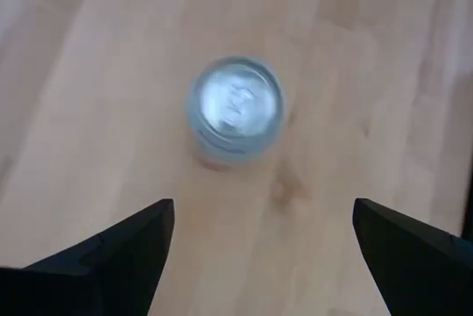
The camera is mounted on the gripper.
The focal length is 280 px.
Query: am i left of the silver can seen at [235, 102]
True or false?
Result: false
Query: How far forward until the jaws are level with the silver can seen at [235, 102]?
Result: ~76 mm
